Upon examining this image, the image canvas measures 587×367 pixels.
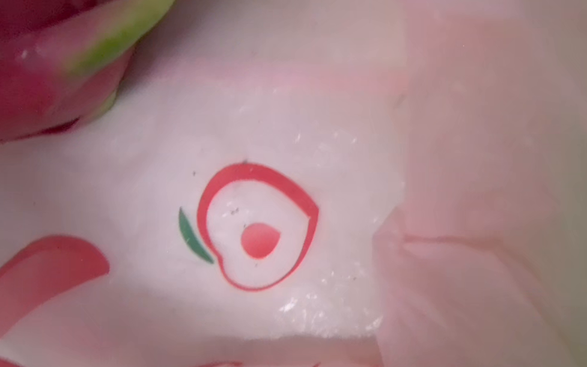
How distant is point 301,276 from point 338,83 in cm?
6.9

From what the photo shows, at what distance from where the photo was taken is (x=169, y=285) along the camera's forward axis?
0.564ft

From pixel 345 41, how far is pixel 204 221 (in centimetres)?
8.3

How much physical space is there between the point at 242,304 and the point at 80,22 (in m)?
0.10

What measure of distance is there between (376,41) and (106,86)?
0.10 meters

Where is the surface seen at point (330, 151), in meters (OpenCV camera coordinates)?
(0.015, -0.011, 0.154)

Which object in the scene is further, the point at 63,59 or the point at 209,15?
the point at 209,15

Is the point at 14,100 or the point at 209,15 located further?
the point at 209,15

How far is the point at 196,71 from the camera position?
172mm

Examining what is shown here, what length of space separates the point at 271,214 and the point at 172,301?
0.174 ft

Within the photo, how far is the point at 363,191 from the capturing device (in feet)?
0.50

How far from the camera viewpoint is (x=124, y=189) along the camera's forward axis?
0.589 ft

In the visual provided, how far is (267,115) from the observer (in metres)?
0.16

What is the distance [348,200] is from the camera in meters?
0.15

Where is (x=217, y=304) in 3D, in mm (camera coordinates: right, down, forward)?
(-28, 45, 165)

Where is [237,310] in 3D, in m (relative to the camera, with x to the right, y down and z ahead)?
(-0.020, 0.047, 0.163)

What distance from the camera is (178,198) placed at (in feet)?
0.56

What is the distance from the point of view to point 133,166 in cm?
17.8

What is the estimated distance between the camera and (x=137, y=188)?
178 mm

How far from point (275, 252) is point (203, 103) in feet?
0.20
